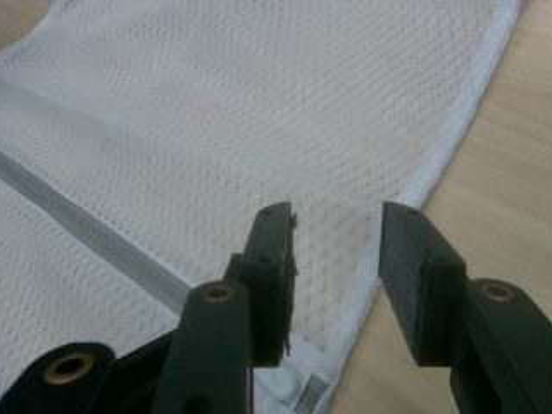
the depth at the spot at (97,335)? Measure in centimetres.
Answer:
Maybe 19.3 centimeters.
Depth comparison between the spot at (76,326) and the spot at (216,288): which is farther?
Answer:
The spot at (76,326).
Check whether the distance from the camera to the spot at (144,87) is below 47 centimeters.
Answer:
yep
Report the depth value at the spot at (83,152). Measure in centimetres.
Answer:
Close to 26.2 centimeters.
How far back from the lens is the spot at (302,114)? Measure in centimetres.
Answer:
Close to 20.6 centimeters.
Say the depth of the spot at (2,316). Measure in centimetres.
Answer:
22.3 centimeters or so.
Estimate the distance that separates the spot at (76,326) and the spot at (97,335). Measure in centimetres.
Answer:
Around 1.6 centimeters.
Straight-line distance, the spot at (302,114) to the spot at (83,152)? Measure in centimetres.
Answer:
It comes to 15.5 centimeters.
